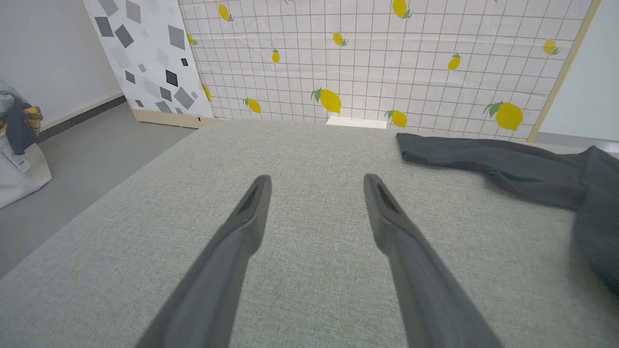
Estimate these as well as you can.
farther object (the surface at 42,71 | the surface at 440,11) = surface at 42,71
the lemon-print screen @ 387,58 → the speckled panel @ 150,58 length (m) = 1.021
true distance the surface at 68,153 to the surface at 42,71 (m) = 0.512
the surface at 440,11 → the surface at 404,35 length (m) = 0.109
larger camera distance the lemon-print screen @ 387,58 or the speckled panel @ 150,58 = speckled panel
viewer distance to the surface at 68,153 (m) = 1.134
straight-line distance the surface at 82,54 to the surface at 471,232 (m) = 2.020
